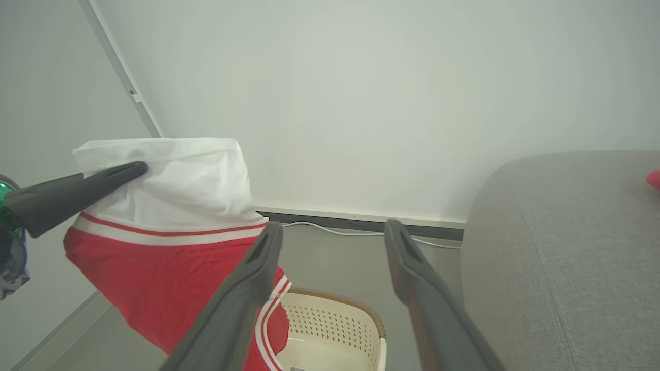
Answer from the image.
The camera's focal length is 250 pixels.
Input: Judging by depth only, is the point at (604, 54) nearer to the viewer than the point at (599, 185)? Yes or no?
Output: no
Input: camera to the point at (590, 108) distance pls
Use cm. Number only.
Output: 46.4
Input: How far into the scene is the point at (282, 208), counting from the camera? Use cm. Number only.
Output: 92.9
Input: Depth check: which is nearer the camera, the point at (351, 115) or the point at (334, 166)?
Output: point at (351, 115)
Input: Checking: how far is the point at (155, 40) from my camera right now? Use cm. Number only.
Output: 68.2
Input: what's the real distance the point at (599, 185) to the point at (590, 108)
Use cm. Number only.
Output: 28.5
